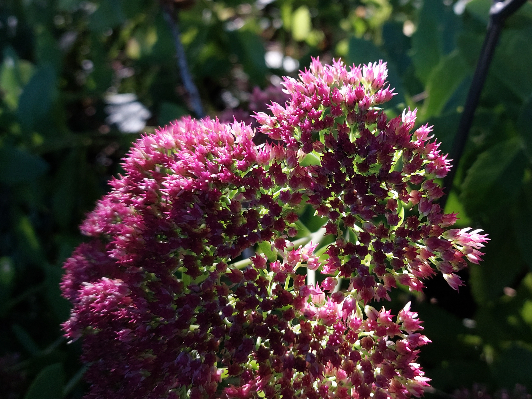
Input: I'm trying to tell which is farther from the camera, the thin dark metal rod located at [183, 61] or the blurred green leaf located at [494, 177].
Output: thin dark metal rod
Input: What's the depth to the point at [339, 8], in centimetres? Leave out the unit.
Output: 44.1
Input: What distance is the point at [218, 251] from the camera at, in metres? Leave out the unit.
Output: 0.238
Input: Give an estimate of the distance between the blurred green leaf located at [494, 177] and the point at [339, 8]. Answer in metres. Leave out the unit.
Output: 0.182
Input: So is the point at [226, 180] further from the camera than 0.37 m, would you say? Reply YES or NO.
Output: NO.
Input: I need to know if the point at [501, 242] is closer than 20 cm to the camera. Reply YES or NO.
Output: NO.
